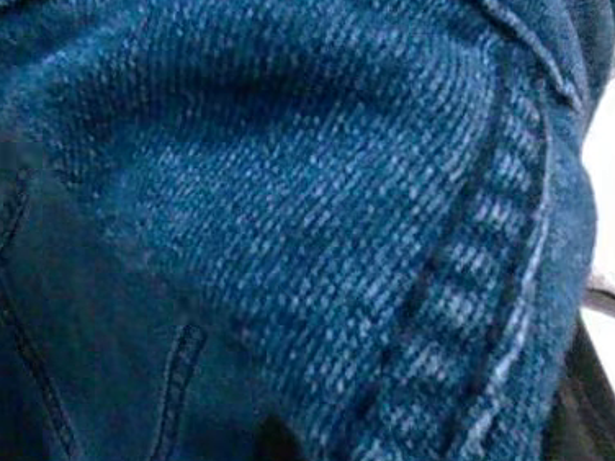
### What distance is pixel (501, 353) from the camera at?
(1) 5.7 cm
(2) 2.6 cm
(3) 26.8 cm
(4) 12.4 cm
1

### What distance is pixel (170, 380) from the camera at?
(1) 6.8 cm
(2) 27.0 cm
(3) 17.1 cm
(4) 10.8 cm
4

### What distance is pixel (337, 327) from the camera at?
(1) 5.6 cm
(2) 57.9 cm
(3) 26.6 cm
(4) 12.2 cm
1

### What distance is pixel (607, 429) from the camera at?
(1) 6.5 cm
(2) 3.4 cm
1

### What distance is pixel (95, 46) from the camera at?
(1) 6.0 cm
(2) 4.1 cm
1

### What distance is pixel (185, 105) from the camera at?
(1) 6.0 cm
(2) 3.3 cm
1

